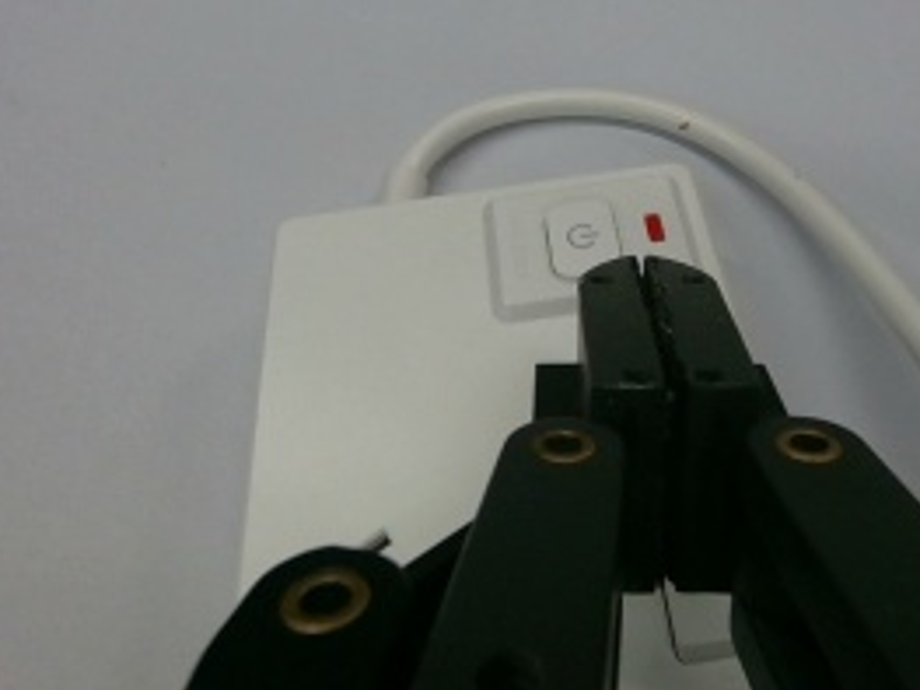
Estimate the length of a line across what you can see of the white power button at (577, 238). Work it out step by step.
True size: about 1.2 cm
Opposite edges: (551, 245), (612, 230)
Size in pixels = sqrt((612 - 551)^2 + (245 - 230)^2) = 63 px
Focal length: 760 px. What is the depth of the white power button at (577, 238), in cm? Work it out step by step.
Depth = focal length * true size / size in pixels = 760 * 1.2 / 63 = 14.5 cm
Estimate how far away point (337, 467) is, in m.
0.12
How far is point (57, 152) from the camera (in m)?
0.20
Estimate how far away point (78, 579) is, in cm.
13.7
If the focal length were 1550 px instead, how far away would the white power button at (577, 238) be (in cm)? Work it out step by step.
Depth = focal length * true size / size in pixels = 1550 * 1.2 / 63 = 29.5 cm
